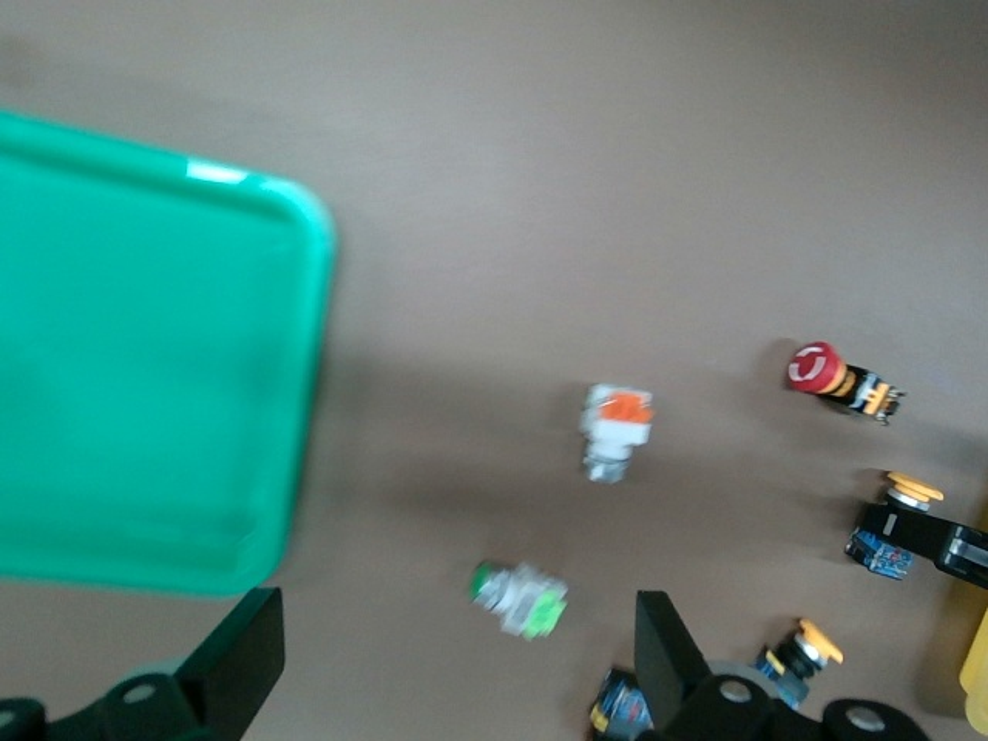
In this wrist-cam shot, is the green tray located at (165,277) on the left or the right side of the fingers?
Answer:
Left.
What is the depth gap between the gripper fingertips and the green tray located at (165,277), along the approach direction only? (in m) A rough figure will do.
Answer:
0.21 m or so.
Is it an upward or downward move in the gripper's image to point at the green tray located at (165,277)?
Answer:
It has to go up to point at the green tray located at (165,277).
